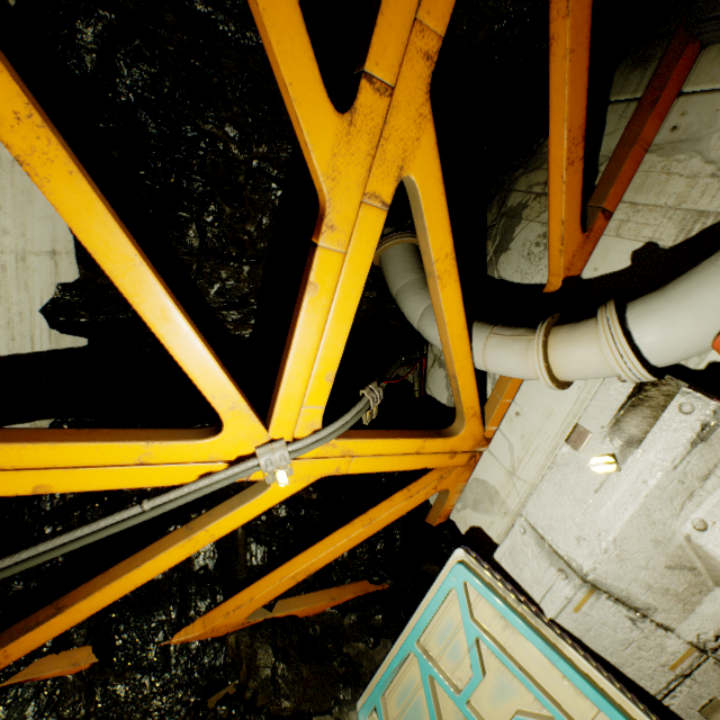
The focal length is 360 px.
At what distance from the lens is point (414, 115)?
2119mm

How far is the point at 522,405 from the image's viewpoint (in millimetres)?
3764

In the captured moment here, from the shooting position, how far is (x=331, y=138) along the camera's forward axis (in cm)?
200

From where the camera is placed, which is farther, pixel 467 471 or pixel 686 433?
pixel 467 471

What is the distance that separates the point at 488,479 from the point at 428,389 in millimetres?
1469

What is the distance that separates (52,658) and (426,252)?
4.58 metres

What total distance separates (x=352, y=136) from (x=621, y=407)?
2.61 meters

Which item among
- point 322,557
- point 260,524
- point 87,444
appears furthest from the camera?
point 260,524

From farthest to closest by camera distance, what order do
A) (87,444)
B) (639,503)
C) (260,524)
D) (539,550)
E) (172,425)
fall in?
(260,524) → (172,425) → (539,550) → (639,503) → (87,444)

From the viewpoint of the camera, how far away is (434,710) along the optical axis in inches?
118

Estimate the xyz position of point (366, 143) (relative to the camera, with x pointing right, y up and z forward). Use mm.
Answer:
(36, 1255, 2086)

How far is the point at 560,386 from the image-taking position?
2.86 m

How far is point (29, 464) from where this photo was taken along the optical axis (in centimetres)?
215

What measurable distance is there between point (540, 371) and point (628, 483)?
3.10 ft

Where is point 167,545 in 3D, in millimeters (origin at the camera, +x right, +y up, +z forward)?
(-1570, -1506, 2930)

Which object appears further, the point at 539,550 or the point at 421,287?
the point at 421,287

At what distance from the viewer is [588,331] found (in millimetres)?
2541

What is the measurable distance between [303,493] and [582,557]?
3.24m

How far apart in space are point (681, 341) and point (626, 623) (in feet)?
6.90

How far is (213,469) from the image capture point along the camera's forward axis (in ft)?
8.86

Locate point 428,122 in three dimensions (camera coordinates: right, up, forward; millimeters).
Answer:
(410, 1433, 2168)

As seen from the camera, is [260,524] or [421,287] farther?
[260,524]

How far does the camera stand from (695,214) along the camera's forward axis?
105 inches
